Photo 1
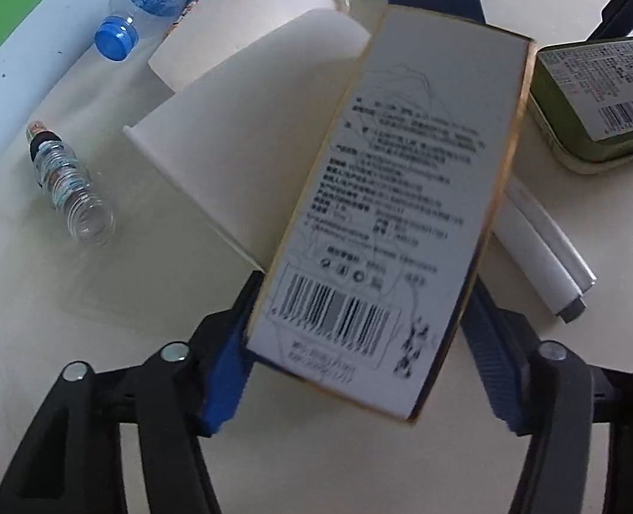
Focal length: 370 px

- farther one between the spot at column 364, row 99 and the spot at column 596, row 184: the spot at column 596, row 184
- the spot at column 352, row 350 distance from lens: 0.082 meters
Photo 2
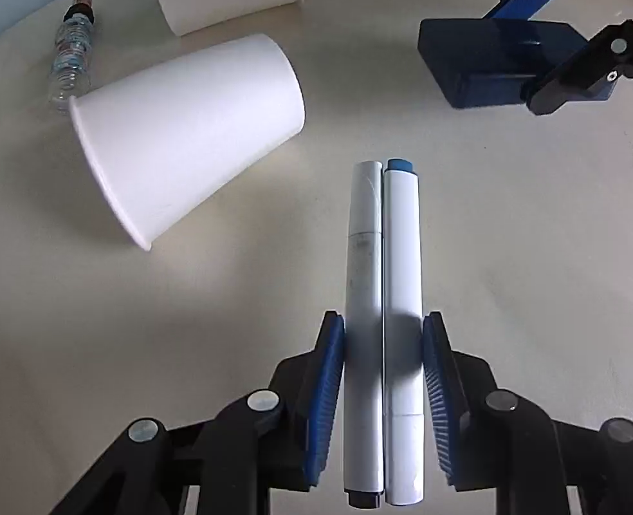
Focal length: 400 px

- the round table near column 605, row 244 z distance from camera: 0.149 meters
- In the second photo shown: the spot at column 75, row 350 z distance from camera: 0.157 meters
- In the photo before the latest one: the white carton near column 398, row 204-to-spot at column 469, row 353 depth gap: 0.031 meters
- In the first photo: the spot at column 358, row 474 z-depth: 0.110 meters
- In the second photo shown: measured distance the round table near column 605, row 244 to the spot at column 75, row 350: 0.254 meters
